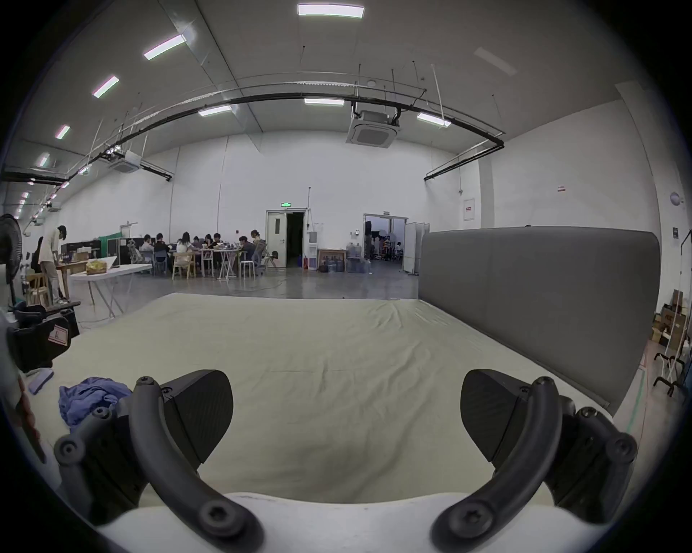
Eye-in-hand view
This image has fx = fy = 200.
### How far is the point at <337, 369> from me, looking through this camera? (in cm) Round it.
59 centimetres

### How far is the point at <274, 205> from me, looking through this camera? (in cm) Round it.
681 centimetres

### How far is the point at <281, 270> from me, looking through this camera? (in cm) Round it.
671 centimetres

### How far is the point at <453, 180> from me, looking through this camera? (in cm) Round it.
746 centimetres

### How far is the point at <338, 301> from me, looking through this camera? (in cm) Round it.
136 centimetres

### How far is the point at <410, 361> from me, looking through this camera? (in cm) Round it.
64 centimetres

